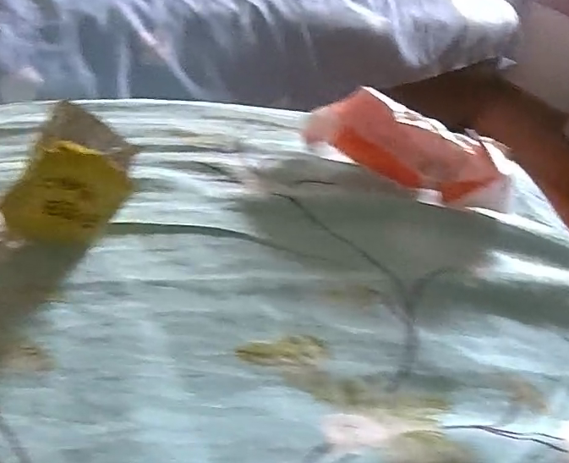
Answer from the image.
What's the distance to pixel (563, 49) from the camera position (m)?
=> The depth is 2.172 m.
Is the gap between the camera and pixel (561, 117) smaller than 3 m?
=> yes
Does pixel (498, 1) or pixel (402, 68) sit farther from the camera?
=> Farther: pixel (498, 1)
Which one's nearer, pixel (358, 43) or pixel (12, 151)?
=> Pixel (12, 151) is closer.
I'd like the distance from the camera to pixel (391, 366). (Unit: m)
=> It's about 0.185 m away.
How far does pixel (358, 43) sit from pixel (561, 117) (m)?
=> Somewhere around 1.946 m.
